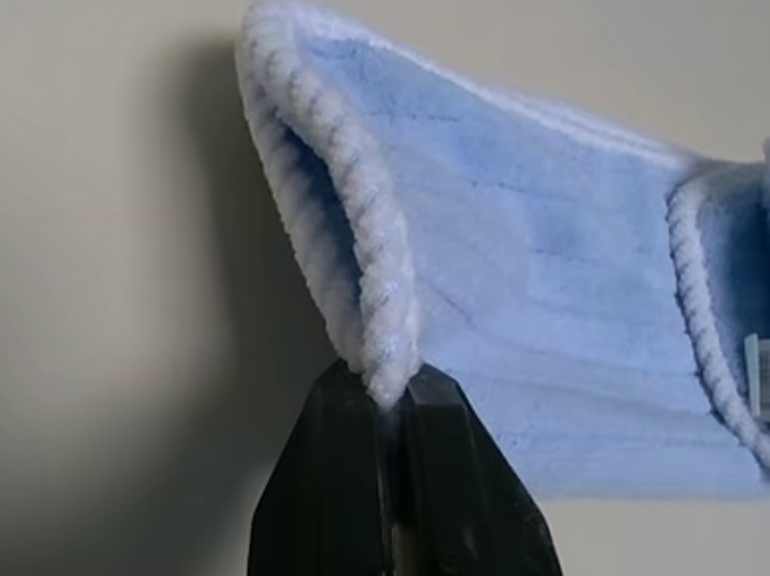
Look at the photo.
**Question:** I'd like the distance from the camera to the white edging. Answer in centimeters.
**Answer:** 11.1

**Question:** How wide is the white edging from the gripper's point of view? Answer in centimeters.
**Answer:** 1.8

